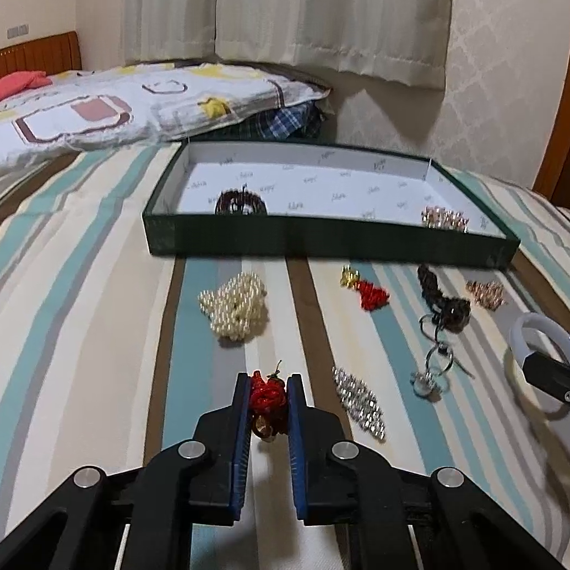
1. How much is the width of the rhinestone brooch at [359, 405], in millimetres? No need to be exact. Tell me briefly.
Around 17 millimetres, I'd say.
